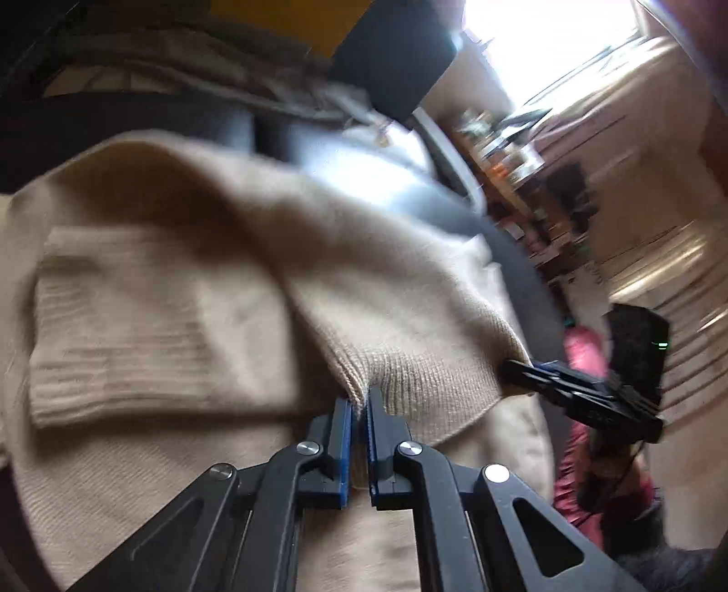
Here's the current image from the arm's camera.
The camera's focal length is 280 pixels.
depth diff pixel (x=547, y=175) - pixel (x=240, y=493) (centimetres): 159.2
the beige knit sweater at (x=191, y=292) range from camera (centimetres): 11.5
measured distance the beige knit sweater at (x=191, y=292) to pixel (x=292, y=313) (centimetres): 5.4
